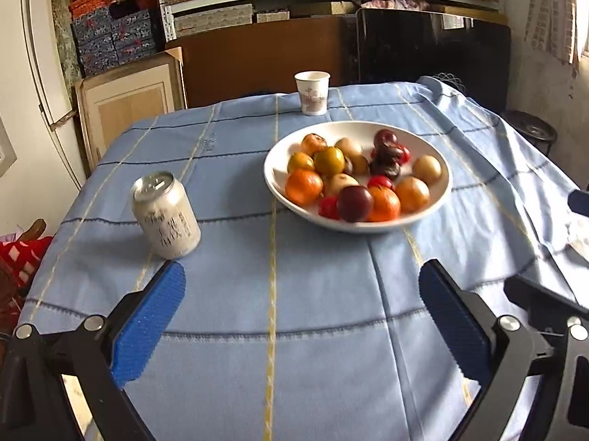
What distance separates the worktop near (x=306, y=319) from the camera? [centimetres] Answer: 24.2
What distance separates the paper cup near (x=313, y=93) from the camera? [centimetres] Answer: 57.1
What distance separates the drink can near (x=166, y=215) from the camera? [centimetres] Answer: 27.2
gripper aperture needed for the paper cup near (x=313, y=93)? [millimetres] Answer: 61
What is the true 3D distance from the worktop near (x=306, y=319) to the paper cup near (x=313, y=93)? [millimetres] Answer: 452
